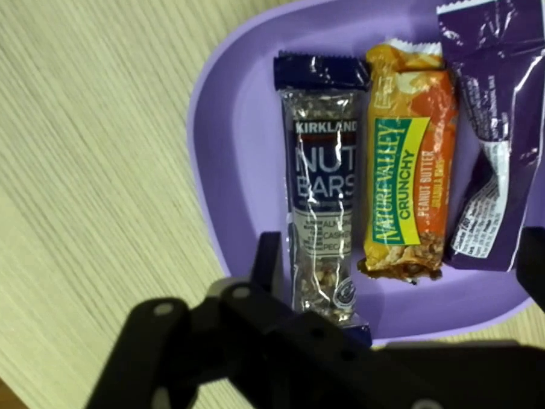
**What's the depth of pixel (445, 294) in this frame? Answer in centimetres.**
24.7cm.

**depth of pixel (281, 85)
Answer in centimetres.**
The depth is 20.7cm.

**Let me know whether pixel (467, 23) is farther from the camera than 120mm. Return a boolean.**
True

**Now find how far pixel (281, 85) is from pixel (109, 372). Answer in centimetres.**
Just about 15.2cm.

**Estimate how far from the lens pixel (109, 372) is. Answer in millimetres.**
It's 89mm away.

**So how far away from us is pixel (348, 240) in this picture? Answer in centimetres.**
22.3cm.

